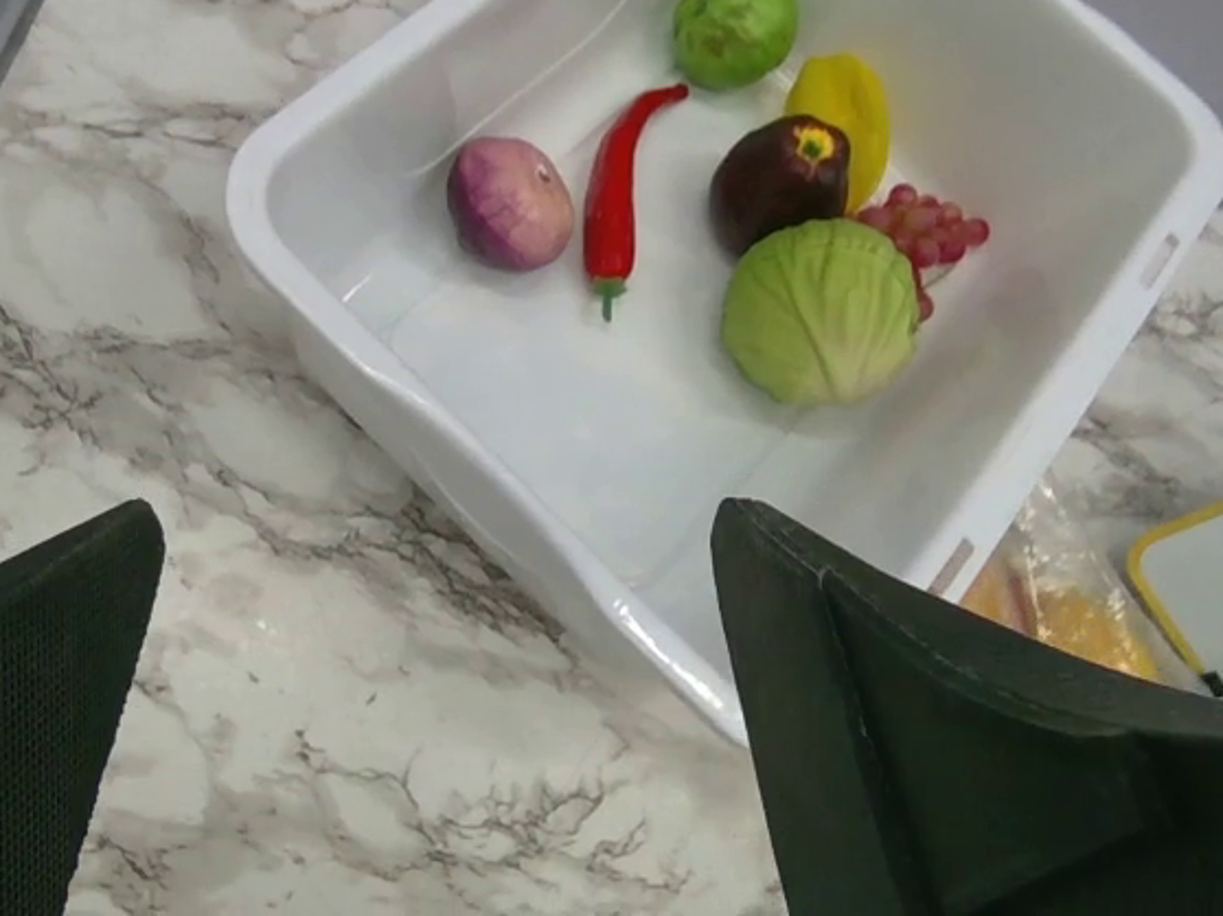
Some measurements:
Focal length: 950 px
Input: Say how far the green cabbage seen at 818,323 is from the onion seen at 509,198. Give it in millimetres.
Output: 164 mm
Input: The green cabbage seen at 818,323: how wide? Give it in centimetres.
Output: 9.4 cm
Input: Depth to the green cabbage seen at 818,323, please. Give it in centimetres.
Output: 46.5 cm
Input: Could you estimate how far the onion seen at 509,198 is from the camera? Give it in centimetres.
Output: 47.2 cm
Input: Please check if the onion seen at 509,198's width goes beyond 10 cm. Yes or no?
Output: no
